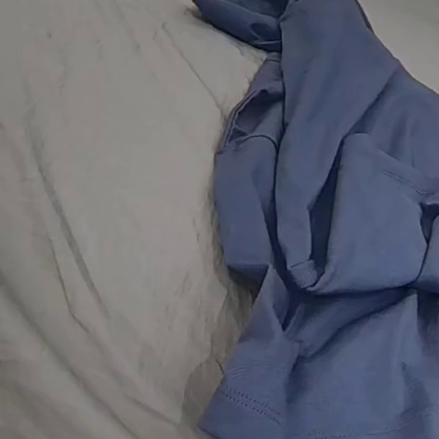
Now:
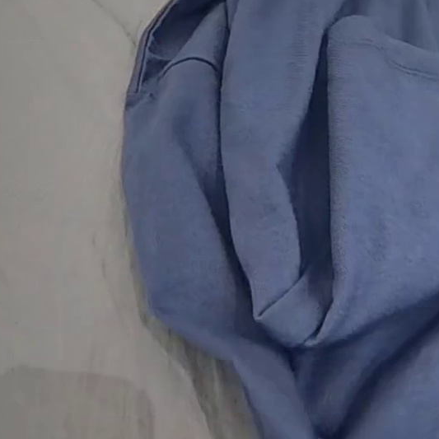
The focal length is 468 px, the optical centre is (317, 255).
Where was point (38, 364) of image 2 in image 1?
[155, 275]
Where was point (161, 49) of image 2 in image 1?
[242, 123]
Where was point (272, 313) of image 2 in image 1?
[295, 269]
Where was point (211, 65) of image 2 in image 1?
[273, 142]
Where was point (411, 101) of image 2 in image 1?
[383, 191]
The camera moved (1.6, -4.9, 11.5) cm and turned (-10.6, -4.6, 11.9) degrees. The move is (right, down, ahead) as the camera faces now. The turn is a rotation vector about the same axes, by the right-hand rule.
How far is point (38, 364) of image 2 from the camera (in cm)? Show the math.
Same point in image 1: (155, 275)
Lens distortion: too large to triangulate
Depth by eye ≈ 11.6 cm
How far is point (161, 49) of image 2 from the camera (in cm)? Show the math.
Same point in image 1: (242, 123)
Lens distortion: too large to triangulate
Depth by eye ≈ 19.0 cm
